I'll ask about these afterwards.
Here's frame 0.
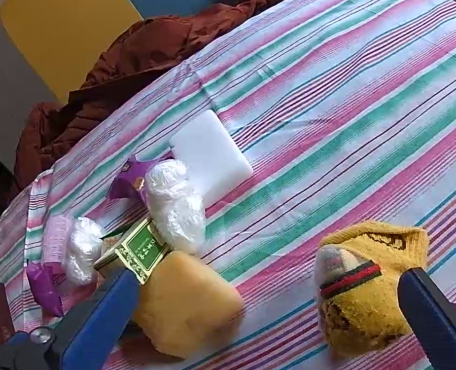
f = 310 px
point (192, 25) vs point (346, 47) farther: point (192, 25)
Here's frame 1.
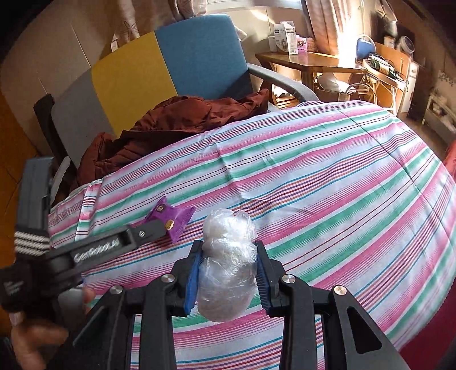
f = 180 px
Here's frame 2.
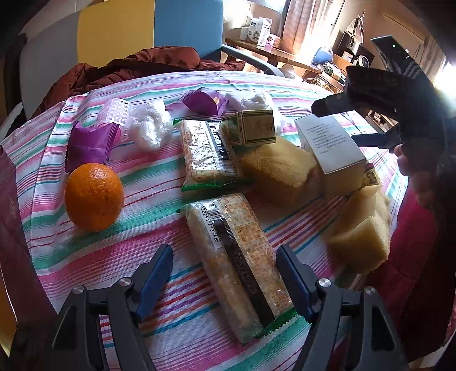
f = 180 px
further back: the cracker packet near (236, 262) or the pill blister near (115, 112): pill blister
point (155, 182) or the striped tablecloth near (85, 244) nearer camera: striped tablecloth near (85, 244)
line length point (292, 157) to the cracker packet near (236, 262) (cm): 10.7
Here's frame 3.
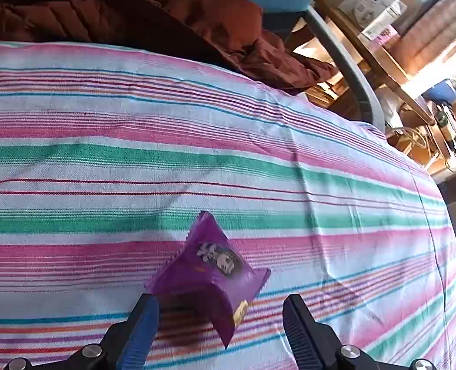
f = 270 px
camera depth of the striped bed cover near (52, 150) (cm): 13.8
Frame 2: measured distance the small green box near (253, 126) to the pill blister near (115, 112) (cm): 15.1
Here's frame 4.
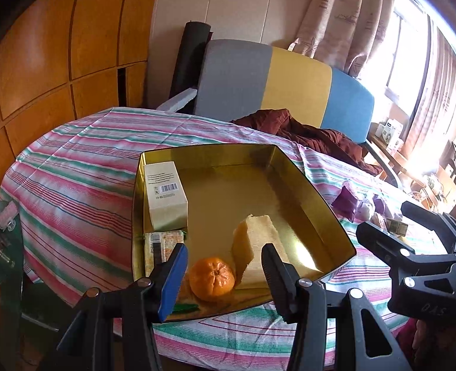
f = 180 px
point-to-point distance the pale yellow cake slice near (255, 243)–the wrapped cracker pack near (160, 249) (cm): 11.1
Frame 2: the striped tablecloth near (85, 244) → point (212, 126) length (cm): 17.2
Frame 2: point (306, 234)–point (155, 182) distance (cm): 14.6
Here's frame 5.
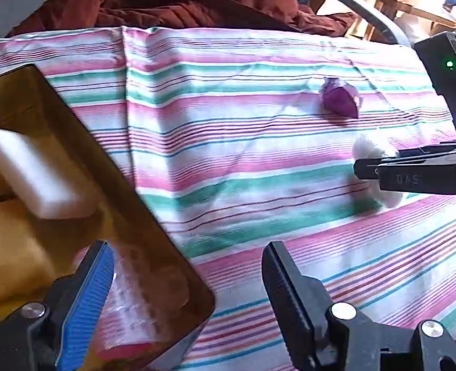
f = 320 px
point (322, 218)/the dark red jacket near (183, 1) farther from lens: dark red jacket near (183, 1)
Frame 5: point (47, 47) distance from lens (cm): 35.8
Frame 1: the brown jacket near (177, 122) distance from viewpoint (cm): 43.2
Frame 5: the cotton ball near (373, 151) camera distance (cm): 28.0
